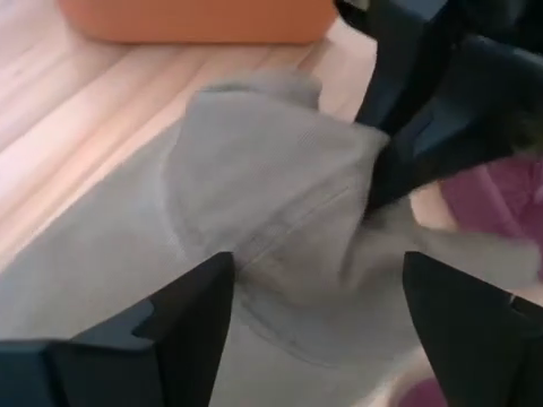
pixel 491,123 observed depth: 12 cm
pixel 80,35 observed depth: 31 cm
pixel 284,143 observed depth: 13 cm
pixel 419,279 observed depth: 9 cm
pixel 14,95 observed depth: 28 cm
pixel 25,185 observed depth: 26 cm
